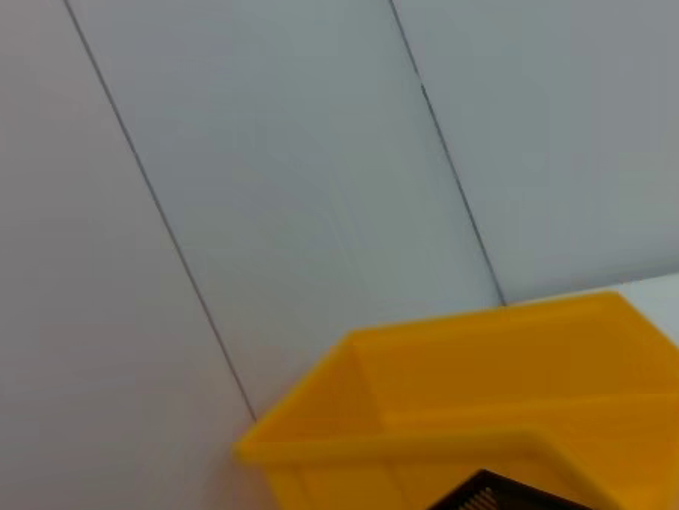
Query: distance from camera to the spot at pixel <332, 145> in centimeters? Format: JSON
Result: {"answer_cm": 70.9}
Query: If I'm looking through this camera, how far away is the spot at pixel <521, 341> in centimeters? Format: JSON
Result: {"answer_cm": 54.3}
Query: Give me the depth of the spot at pixel <189, 46>. Use centimeters. Format: JSON
Result: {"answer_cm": 58.4}
Query: Which has the lower depth value, the spot at pixel <23, 184> or the spot at pixel <285, 0>? Format: JSON
Result: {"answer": "spot at pixel <23, 184>"}
Query: Tell me how far into the scene the spot at pixel <489, 285> sits, measured from the camera. Use centimeters. Format: JSON
Result: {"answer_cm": 90.2}
